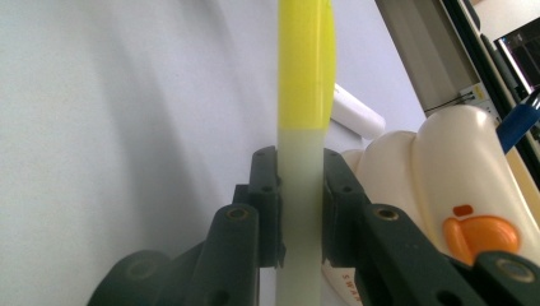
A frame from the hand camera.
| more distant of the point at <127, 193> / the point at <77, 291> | the point at <127, 193> |
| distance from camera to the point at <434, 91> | 1388 millimetres |
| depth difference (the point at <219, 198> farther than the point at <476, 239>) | 34 millimetres |
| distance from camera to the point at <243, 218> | 66 millimetres |
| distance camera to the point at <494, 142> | 113 millimetres |
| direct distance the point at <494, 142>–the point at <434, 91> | 1507 millimetres |
